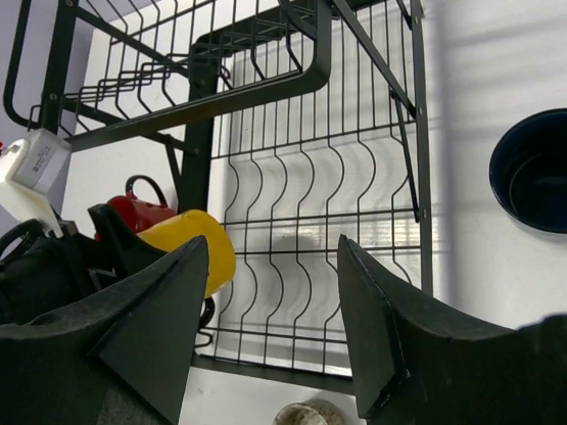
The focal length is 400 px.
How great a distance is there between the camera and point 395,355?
6.9cm

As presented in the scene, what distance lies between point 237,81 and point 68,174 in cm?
42.1

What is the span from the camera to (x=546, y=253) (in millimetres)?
341

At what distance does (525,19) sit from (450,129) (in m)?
0.12

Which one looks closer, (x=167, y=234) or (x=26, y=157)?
(x=26, y=157)

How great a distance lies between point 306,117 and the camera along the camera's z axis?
0.49 m

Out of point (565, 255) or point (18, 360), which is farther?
point (565, 255)

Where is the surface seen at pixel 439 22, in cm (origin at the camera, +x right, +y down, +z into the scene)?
(16.8, -20.4, 42.2)

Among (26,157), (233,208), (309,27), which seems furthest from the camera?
(233,208)

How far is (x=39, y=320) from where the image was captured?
76mm

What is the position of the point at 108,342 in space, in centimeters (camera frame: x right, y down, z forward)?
(-3.0, 2.2, 6.9)

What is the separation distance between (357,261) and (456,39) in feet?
1.27

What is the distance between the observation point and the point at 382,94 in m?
0.44

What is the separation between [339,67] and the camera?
0.47 meters

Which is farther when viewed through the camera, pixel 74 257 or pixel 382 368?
pixel 74 257

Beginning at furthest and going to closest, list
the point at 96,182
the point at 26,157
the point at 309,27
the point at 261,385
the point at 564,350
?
the point at 96,182, the point at 261,385, the point at 26,157, the point at 309,27, the point at 564,350

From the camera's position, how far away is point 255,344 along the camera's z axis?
1.579 ft

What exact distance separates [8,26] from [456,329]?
3.026 ft

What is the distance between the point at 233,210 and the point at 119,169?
10.70 inches

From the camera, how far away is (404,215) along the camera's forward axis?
16.18 inches

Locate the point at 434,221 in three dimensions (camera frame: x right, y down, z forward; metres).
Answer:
(0.149, 0.008, 0.394)

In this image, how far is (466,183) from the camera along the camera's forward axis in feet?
1.26

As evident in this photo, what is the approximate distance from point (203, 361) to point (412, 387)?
442 millimetres
